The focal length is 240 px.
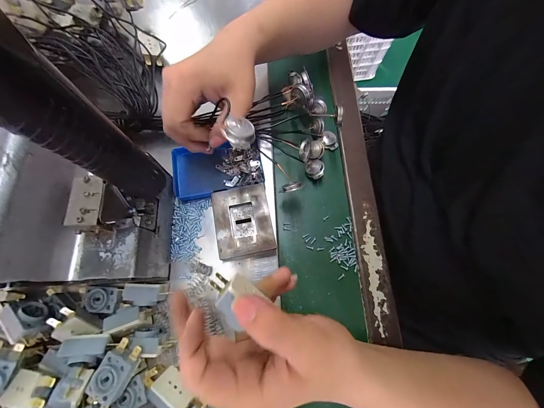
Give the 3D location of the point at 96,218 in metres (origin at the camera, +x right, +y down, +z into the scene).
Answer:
(-0.143, 0.012, 0.192)

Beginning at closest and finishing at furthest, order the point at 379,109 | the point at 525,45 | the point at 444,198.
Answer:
the point at 525,45 → the point at 444,198 → the point at 379,109

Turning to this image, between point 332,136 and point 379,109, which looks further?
point 379,109

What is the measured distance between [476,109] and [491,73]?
3.1 cm

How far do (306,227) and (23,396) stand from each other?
12.39 inches

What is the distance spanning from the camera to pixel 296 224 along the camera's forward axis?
31.8 cm

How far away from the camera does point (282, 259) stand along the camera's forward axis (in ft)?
0.99

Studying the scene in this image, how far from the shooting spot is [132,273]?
20.3cm

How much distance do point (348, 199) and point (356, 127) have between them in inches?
4.64

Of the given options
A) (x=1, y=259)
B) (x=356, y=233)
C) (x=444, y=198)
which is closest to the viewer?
(x=1, y=259)

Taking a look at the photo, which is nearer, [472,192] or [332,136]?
[472,192]

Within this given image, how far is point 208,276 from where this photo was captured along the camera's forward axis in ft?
0.90

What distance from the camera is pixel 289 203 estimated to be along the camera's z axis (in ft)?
1.09

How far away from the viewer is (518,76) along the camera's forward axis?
20.0 centimetres

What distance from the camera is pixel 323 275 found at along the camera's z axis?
0.983 ft

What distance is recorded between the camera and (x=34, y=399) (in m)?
0.20

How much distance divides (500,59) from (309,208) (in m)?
0.23

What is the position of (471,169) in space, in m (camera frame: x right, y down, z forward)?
(0.196, -0.034, 0.233)

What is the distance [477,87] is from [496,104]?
0.03 meters

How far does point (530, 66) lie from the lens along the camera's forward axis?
19.3 centimetres

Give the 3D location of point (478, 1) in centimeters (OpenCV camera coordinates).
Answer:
(18.1, -17.8, 20.7)

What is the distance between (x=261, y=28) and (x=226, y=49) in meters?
0.07

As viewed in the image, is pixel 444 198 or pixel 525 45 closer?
pixel 525 45
